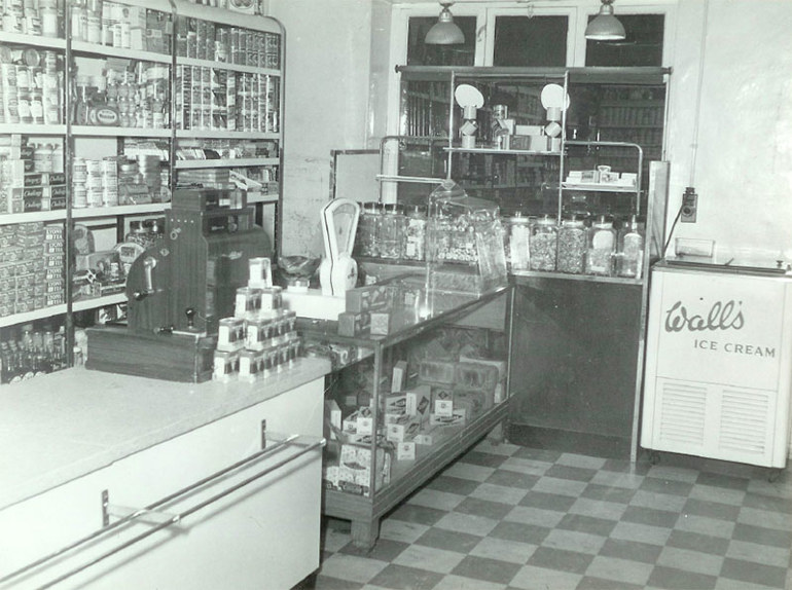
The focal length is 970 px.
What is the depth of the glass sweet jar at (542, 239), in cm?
549.2
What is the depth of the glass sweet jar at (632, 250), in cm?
534.8
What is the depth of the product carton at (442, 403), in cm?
499.2
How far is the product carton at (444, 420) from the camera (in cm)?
495.7
